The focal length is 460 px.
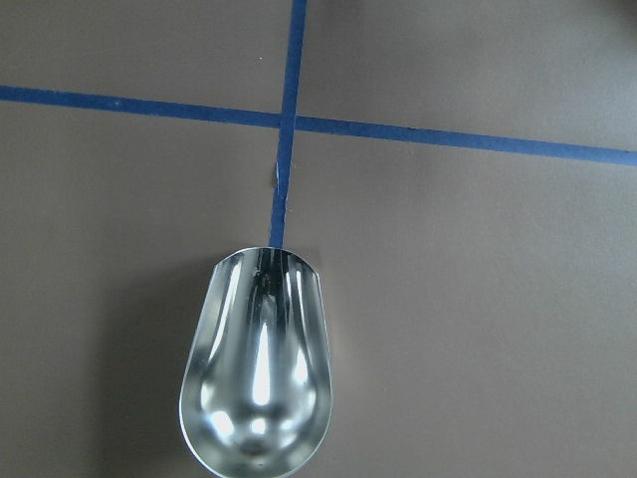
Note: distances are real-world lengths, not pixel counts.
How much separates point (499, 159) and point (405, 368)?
6.53 inches

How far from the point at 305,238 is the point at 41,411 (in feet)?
0.74

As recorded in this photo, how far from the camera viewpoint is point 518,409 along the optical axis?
342 mm

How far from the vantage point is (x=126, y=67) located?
1.042 feet

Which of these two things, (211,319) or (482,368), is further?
(482,368)

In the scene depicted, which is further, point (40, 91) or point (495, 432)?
point (495, 432)

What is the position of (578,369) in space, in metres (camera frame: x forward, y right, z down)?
(0.342, 0.193, 0.099)

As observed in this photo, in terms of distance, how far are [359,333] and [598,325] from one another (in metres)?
0.18

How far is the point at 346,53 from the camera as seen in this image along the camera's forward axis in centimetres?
32.3

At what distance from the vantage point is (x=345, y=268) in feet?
1.09

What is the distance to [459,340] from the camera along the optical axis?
33.7 centimetres

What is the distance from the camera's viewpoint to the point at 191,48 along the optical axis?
319 millimetres

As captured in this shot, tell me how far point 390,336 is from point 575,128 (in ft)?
0.66

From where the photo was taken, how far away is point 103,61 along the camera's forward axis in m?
0.32

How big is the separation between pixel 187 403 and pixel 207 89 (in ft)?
0.69

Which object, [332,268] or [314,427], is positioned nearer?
[314,427]

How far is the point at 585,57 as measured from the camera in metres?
0.33

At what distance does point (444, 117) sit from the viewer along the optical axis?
0.33 meters

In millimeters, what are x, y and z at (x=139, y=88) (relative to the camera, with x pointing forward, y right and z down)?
(319, -125, -104)

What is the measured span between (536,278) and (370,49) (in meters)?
0.20

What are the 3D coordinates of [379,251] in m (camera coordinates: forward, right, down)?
(0.332, 0.043, 0.010)
